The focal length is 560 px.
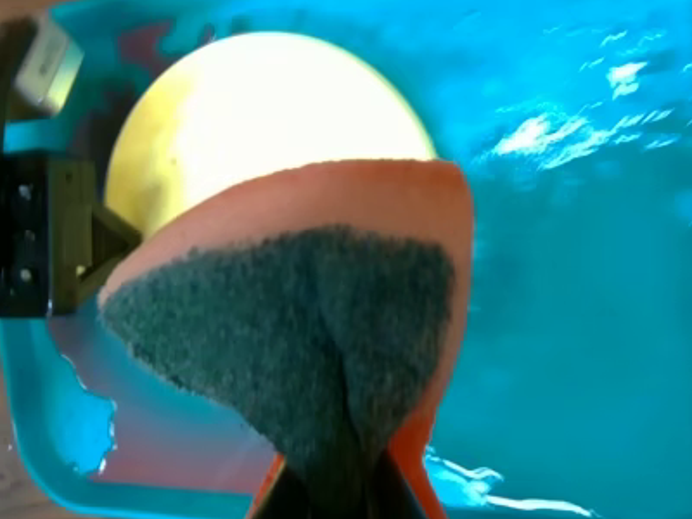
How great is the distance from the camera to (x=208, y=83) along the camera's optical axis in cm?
29.6

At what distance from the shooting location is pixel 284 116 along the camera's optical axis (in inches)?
11.26

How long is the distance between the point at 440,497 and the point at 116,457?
20.6cm

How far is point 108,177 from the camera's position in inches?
12.41

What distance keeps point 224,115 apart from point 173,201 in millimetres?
56

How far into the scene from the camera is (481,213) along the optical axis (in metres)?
0.268

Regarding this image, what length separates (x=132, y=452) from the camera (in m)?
0.351

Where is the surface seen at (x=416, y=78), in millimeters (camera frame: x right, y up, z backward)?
(33, 86, -269)

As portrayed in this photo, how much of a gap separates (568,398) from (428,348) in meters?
0.216

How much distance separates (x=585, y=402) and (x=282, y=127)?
0.200 m

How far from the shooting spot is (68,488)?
1.184 feet

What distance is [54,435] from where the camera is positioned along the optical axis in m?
0.368

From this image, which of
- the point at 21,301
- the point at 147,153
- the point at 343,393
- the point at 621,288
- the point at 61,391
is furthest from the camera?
the point at 61,391

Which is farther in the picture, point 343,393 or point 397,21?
point 397,21

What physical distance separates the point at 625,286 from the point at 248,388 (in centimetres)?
22.5

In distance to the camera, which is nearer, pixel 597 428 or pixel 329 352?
pixel 329 352

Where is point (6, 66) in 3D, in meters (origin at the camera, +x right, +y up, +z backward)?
(-0.141, 0.080, -0.229)

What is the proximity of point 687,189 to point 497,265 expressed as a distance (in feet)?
0.282

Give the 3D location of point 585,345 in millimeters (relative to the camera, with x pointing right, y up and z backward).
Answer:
(112, -40, -263)

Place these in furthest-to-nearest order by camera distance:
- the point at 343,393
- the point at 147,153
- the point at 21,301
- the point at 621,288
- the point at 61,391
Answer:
the point at 61,391, the point at 147,153, the point at 621,288, the point at 21,301, the point at 343,393

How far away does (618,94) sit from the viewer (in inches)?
9.65

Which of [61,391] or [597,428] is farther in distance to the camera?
[61,391]

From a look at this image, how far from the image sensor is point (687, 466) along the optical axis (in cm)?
25.4
